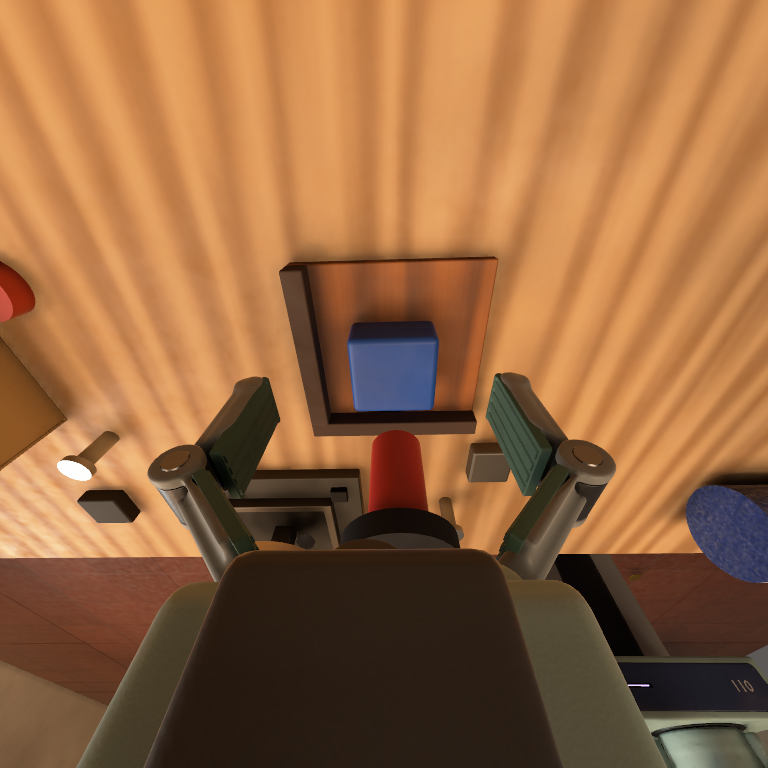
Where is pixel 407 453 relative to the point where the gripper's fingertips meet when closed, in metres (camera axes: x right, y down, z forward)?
(0.015, 0.037, 0.049)

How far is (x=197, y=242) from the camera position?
27.0 cm

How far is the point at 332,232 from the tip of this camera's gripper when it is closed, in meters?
0.19

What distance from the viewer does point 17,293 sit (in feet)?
0.93

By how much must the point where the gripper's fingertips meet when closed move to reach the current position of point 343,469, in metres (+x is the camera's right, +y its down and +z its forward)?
(-0.058, 0.118, 0.300)

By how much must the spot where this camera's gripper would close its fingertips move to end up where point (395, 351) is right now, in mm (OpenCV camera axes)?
(11, -34, 130)

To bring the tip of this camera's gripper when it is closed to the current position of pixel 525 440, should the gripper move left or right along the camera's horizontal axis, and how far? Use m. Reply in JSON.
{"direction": "right", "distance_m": 0.048}

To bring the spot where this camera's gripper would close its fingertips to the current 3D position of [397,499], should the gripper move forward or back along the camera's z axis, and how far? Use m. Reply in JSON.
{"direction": "forward", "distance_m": 0.021}

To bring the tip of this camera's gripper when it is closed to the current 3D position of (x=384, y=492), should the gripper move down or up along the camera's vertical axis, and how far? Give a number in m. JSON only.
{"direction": "down", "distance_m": 0.053}

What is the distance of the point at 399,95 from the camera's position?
0.705 ft

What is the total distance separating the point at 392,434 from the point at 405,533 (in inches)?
2.97

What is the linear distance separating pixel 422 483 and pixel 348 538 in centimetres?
5.4

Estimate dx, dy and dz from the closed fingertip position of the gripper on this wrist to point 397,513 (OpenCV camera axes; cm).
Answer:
(0.7, 5.3, 0.0)

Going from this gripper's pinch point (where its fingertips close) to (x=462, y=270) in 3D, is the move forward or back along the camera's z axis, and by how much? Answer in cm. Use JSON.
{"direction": "forward", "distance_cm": 13.4}

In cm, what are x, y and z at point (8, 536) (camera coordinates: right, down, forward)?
(-68.4, 27.8, 54.8)

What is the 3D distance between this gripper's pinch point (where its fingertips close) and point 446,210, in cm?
20.0

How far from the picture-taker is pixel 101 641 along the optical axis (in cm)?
308.0

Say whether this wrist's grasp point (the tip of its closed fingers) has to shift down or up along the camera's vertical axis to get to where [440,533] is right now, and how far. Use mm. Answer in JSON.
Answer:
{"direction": "down", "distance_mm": 61}

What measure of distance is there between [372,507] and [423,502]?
28mm

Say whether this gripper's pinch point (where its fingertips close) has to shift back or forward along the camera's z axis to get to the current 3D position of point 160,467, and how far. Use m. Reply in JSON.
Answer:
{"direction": "back", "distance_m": 0.048}
